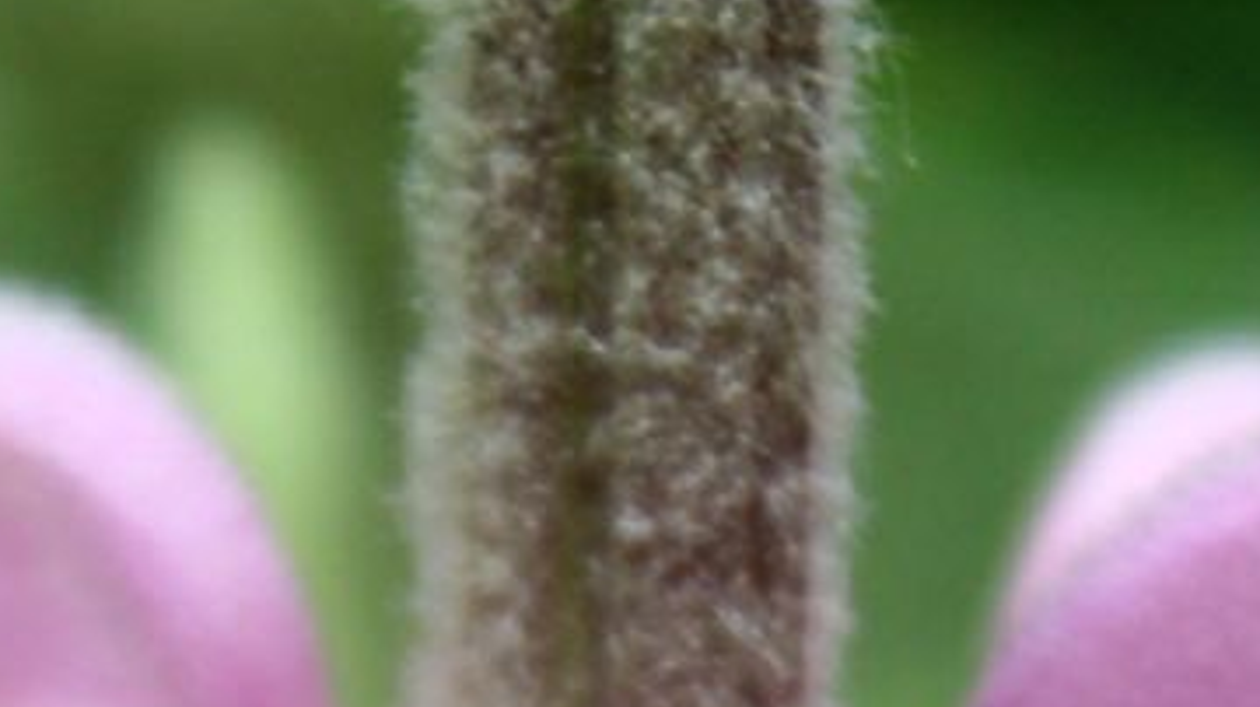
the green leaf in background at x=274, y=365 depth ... 6.7in
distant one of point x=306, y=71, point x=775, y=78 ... Point x=306, y=71
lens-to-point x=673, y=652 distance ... 5.1in
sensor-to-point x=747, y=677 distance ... 5.1in
